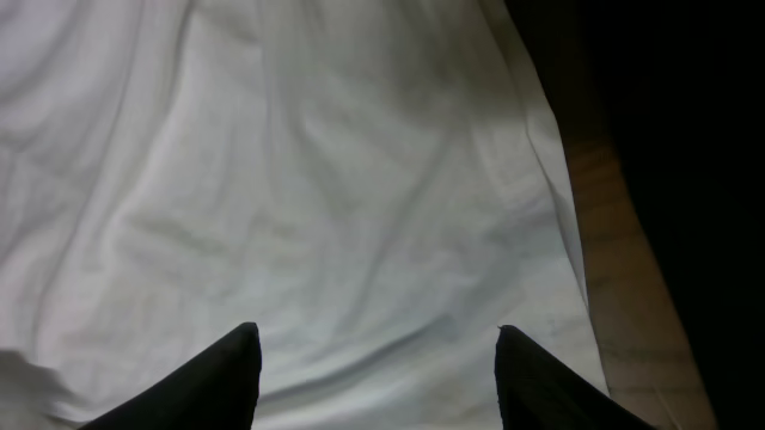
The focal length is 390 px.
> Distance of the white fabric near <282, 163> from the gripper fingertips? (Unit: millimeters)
129
